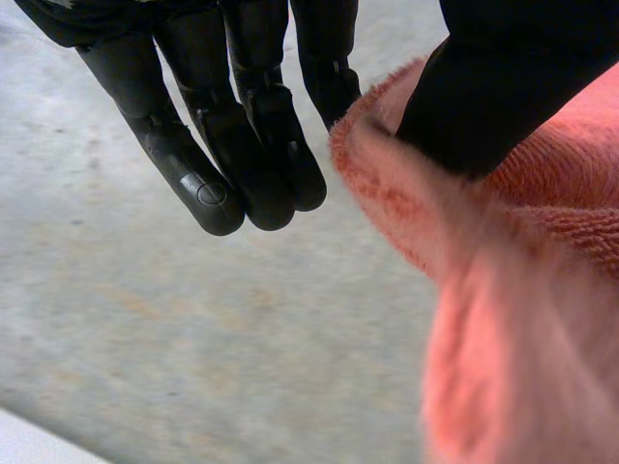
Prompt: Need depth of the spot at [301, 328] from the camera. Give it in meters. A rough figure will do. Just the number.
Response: 0.62

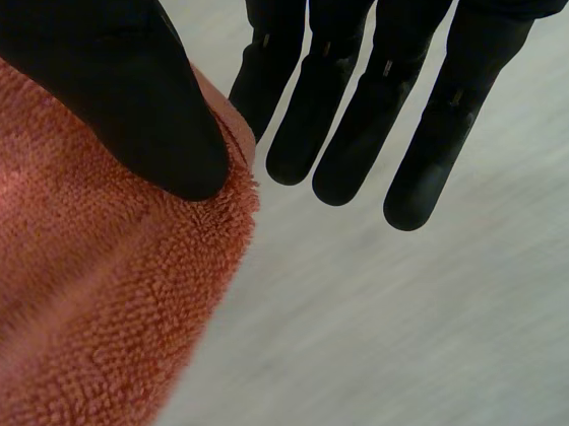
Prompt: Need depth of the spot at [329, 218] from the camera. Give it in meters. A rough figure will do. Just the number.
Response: 0.48

